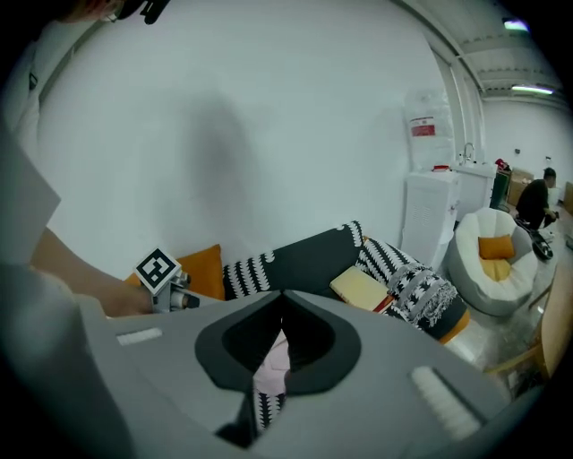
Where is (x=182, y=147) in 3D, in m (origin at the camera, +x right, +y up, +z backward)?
(-0.432, 0.344, -0.445)

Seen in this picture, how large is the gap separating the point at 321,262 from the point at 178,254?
2.505 feet

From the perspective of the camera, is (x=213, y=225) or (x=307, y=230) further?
(x=307, y=230)

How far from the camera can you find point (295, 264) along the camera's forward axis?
2.211 feet

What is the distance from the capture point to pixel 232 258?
0.673m

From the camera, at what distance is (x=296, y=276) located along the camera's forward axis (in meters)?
0.673

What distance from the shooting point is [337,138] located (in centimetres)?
55.5

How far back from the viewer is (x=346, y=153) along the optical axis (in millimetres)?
591

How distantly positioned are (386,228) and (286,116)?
0.908 metres

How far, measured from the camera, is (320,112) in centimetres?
49.7

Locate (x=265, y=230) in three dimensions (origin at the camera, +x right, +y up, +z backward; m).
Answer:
(-0.089, -0.013, -0.657)

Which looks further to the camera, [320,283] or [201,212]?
[320,283]

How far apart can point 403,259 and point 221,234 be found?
0.854 meters

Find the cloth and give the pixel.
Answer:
(273, 358)

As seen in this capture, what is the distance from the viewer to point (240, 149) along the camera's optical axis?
50.4 cm

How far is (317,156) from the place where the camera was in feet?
1.882

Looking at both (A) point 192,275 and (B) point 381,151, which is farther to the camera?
(B) point 381,151

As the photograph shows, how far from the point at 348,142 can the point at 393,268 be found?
0.633 metres
